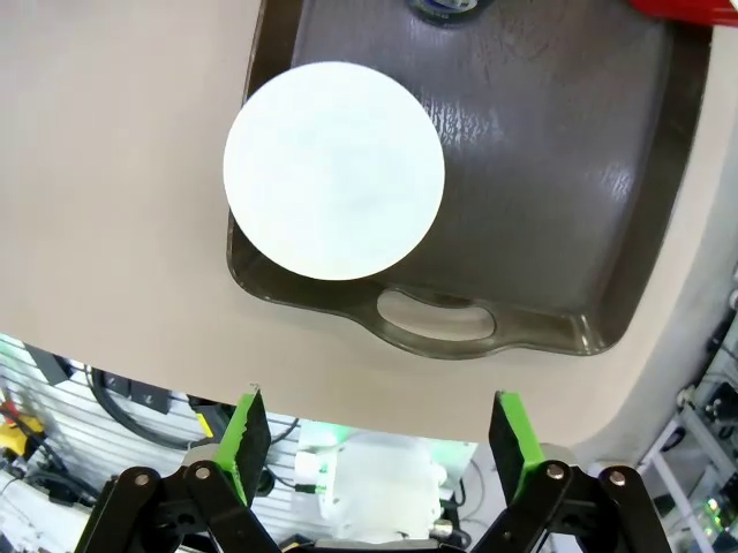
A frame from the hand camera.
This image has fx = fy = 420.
the surface at 625,273 camera distance:
10.7 in
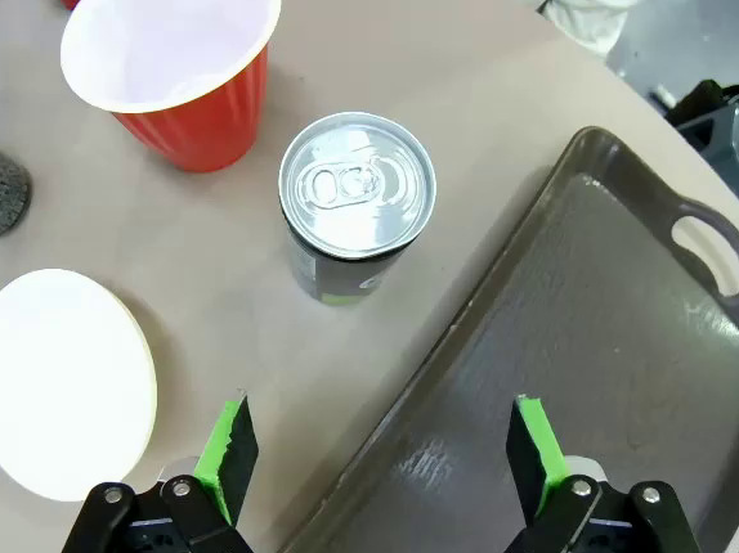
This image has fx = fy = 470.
the surface at 403,368 camera distance:
10.0 in
